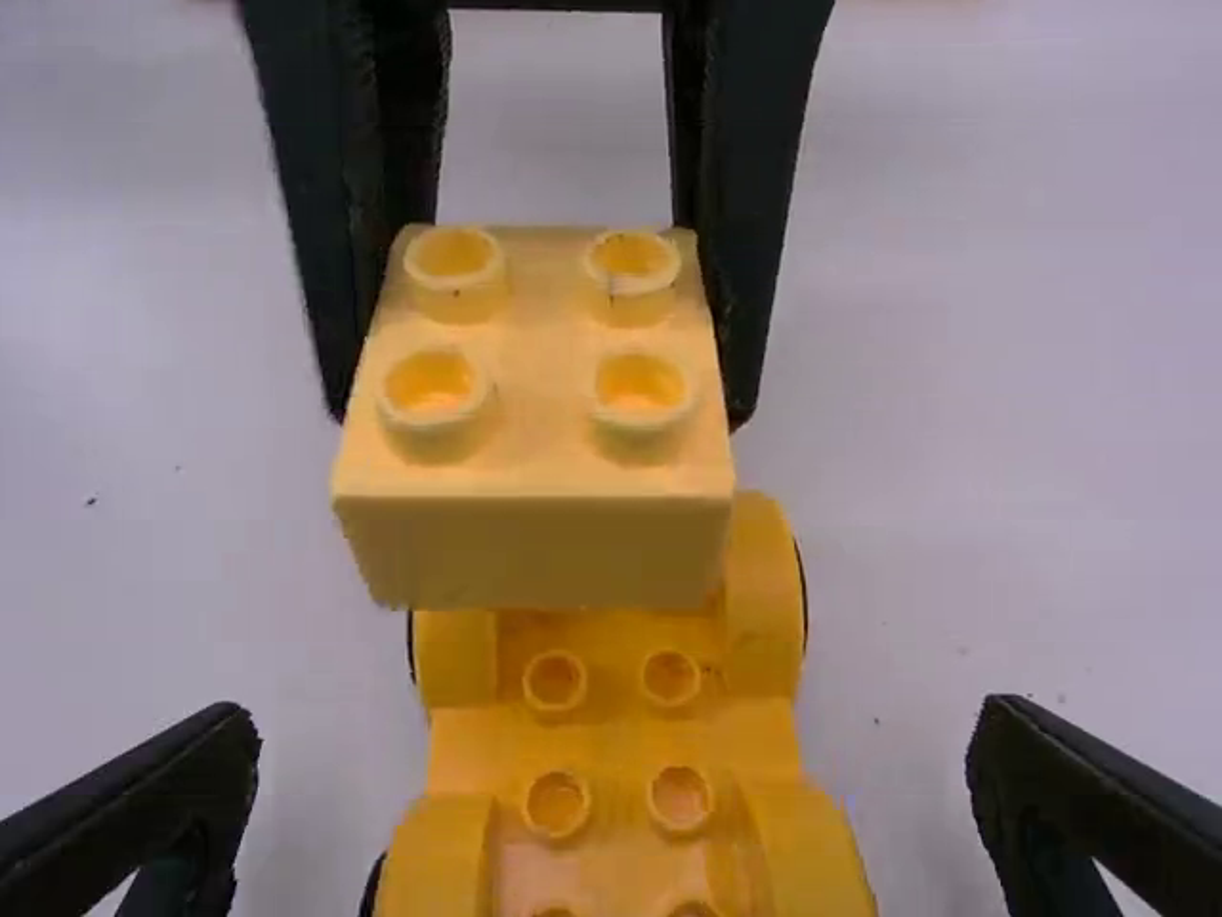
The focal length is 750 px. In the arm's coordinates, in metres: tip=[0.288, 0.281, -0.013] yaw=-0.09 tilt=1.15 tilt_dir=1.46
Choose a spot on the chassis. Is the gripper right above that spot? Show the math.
Chassis: pixel (615, 736)
Going straight down, the gripper lands at: (618, 742)
Offset right in the image ≈ 0.000 m
Offset up in the image ≈ 0.003 m
Image right, in the arm's axes = (cos(yaw), sin(yaw)) = (cos(-0.09), sin(-0.09)) = (0.996, -0.090)
Image up, in the arm's axes = (-sin(yaw), cos(yaw)) = (0.090, 0.996)
Move = offset right · image right + offset up · image up = 0.000 · (0.996, -0.090) + 0.003 · (0.090, 0.996) = (0.000, 0.003) m
Goal = tip + move = (0.288, 0.281) + (0.000, 0.003) = (0.288, 0.284) m
Distance to move = √(0.000² + 0.003²) = 0.003 m
Lined up (within 0.02 m)? 0.003 < 0.02, so yes
